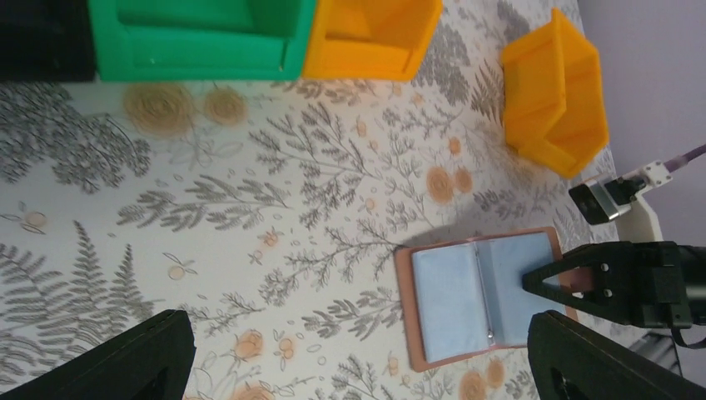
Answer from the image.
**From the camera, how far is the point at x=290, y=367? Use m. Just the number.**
0.246

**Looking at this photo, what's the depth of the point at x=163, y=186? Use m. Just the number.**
0.220

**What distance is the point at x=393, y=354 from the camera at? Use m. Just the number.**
0.298

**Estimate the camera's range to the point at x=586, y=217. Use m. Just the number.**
0.337

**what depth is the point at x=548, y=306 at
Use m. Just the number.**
0.327

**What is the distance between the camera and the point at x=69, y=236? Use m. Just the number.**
0.189

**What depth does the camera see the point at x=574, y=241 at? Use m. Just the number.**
0.522

